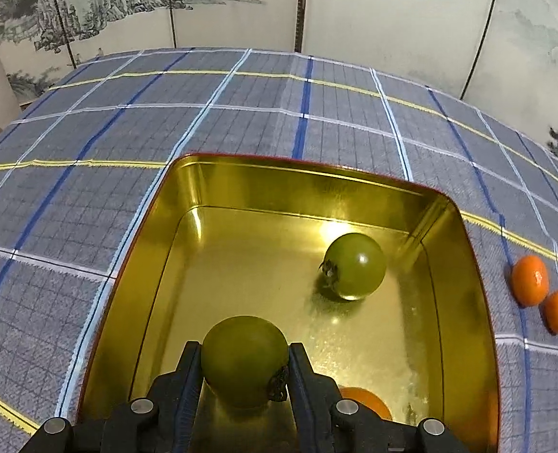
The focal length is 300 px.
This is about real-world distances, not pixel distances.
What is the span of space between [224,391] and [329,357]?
0.071m

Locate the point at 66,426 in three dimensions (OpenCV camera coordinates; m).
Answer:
(-0.055, 0.050, 0.048)

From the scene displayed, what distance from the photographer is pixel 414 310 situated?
0.557ft

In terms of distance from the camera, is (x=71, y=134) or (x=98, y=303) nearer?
(x=98, y=303)

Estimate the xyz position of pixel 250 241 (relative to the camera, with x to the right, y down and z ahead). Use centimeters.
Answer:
(-1.8, 1.0, 18.8)

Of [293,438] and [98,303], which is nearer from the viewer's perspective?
[293,438]

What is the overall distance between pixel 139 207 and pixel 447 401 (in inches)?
9.56

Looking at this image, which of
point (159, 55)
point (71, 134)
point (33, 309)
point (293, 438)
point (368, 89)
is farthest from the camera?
point (159, 55)

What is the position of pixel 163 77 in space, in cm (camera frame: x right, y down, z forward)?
(-15.4, -21.9, 36.1)

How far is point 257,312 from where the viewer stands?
15.9 centimetres

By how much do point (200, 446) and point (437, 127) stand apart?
41.2cm

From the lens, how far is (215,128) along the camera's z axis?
0.894ft

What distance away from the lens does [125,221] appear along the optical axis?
0.193 m

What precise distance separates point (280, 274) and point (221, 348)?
0.271 ft

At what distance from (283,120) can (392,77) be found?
286 millimetres

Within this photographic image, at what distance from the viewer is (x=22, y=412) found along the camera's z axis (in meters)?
0.098

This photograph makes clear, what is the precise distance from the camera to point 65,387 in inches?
4.53

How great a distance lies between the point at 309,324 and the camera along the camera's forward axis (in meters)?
0.158

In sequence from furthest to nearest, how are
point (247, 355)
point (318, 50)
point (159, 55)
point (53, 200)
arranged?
1. point (318, 50)
2. point (159, 55)
3. point (53, 200)
4. point (247, 355)

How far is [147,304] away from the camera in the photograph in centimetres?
14.0

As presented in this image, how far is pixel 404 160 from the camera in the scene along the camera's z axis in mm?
270

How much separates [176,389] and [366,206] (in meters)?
0.157

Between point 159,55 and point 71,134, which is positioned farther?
point 159,55
